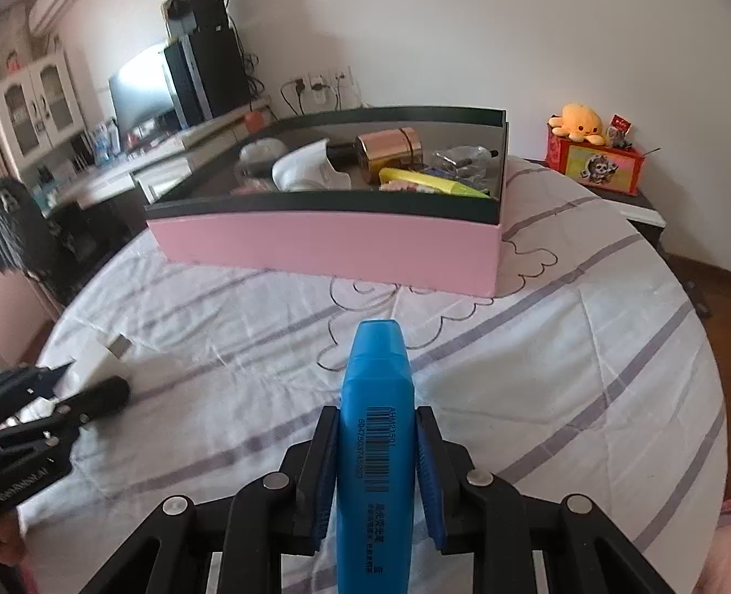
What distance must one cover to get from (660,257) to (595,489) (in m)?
0.192

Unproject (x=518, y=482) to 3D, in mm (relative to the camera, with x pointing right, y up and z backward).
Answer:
(56, -67, -101)

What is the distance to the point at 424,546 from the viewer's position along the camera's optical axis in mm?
91

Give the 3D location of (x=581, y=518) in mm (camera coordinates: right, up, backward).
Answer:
(48, -48, -51)

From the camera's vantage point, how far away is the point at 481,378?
13.9cm

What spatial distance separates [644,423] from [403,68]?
129.0 centimetres

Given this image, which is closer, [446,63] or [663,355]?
[663,355]

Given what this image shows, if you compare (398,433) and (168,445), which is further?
(168,445)

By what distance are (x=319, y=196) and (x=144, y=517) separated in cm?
18.7

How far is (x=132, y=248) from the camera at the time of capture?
0.320m

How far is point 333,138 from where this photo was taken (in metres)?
0.386

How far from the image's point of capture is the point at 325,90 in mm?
1149

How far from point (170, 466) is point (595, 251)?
0.925 feet

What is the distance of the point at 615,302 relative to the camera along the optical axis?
6.13 inches

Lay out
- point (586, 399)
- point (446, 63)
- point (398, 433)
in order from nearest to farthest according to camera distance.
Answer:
point (398, 433), point (586, 399), point (446, 63)

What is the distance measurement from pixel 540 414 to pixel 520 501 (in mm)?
71

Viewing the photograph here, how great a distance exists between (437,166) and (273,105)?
4.195 ft

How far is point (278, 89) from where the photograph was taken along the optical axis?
1.187m

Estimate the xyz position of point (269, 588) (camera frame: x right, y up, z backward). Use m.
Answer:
(-0.018, -0.050, -0.041)

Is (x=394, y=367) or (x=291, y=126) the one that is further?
(x=291, y=126)

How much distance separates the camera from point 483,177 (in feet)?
0.903

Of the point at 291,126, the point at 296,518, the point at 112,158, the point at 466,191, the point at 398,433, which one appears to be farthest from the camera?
the point at 112,158

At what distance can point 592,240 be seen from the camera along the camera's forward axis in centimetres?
20.0
